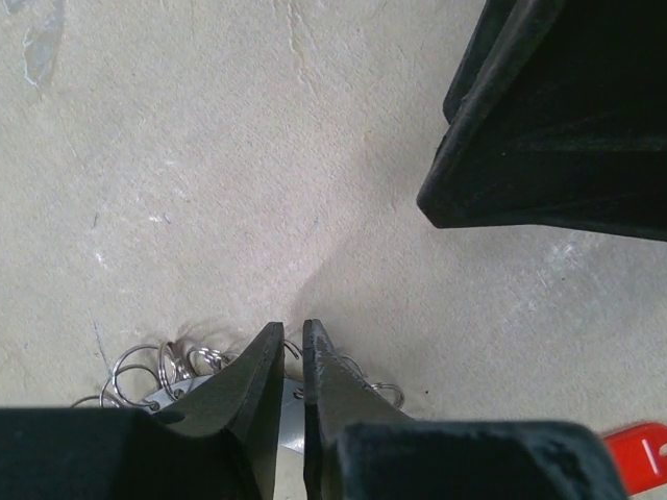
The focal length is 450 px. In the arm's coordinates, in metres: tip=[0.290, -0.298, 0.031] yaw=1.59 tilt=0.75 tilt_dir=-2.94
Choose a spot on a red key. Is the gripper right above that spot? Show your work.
Red key: at (647, 448)
Going straight down, the gripper lands at: (303, 318)
Gap right in the picture: about 0.119 m
Gap up in the picture: about -0.040 m
Picture right, in the arm's axes = (cos(yaw), sin(yaw)) = (cos(1.59), sin(1.59)) = (-0.019, 1.000)
Picture up, in the arm's axes = (-sin(yaw), cos(yaw)) = (-1.000, -0.019)
Move = gap right * picture right + gap up * picture up = 0.119 * (-0.019, 1.000) + (-0.040) * (-1.000, -0.019) = (0.038, 0.120) m
Target = tip + move = (0.290, -0.298) + (0.038, 0.120) = (0.328, -0.178) m
Distance to move = sqrt(0.038^2 + 0.120^2) = 0.126 m
Lined up (within 0.02 m)? 0.126 >= 0.02, so no
